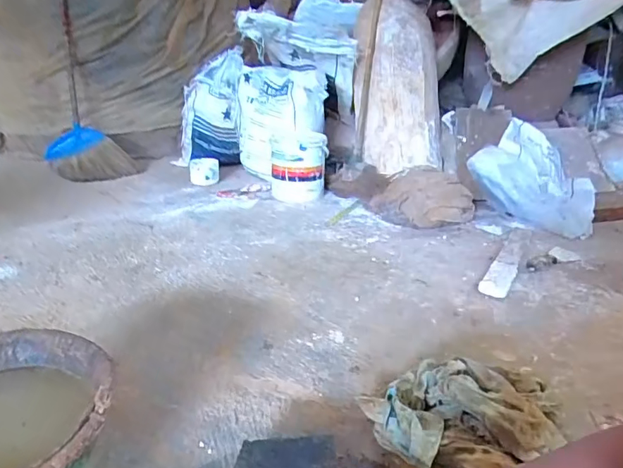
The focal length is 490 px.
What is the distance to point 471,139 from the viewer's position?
4.797 feet

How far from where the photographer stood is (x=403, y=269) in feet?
3.592

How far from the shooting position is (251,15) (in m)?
1.677

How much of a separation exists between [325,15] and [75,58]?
0.981 metres

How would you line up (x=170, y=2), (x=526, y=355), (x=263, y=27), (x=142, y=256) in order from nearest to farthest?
(x=526, y=355) → (x=142, y=256) → (x=263, y=27) → (x=170, y=2)

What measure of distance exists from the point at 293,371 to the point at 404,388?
190mm

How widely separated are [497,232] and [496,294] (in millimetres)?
360

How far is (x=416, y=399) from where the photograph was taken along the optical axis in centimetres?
66.2

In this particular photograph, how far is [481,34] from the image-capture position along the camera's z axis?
162.5 cm

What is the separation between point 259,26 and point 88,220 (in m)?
0.838

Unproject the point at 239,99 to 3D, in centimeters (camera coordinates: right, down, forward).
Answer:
(-25.1, -46.8, 168.3)

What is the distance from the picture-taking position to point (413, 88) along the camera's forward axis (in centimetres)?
153.8

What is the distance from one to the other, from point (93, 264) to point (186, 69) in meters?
1.368

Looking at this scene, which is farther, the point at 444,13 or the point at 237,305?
the point at 444,13

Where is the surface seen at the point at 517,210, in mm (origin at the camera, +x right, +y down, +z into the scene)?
(579, -66, 1363)

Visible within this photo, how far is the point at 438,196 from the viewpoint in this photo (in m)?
1.283

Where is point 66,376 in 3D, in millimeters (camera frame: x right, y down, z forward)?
(-295, 171, 584)

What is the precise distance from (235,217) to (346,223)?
31.4 centimetres

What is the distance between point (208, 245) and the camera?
1188mm

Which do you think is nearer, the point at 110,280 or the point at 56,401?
the point at 56,401

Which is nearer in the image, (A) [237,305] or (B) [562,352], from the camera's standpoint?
(B) [562,352]

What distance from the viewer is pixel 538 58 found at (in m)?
1.386

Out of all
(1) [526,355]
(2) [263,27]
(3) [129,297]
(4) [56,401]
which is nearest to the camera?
(4) [56,401]
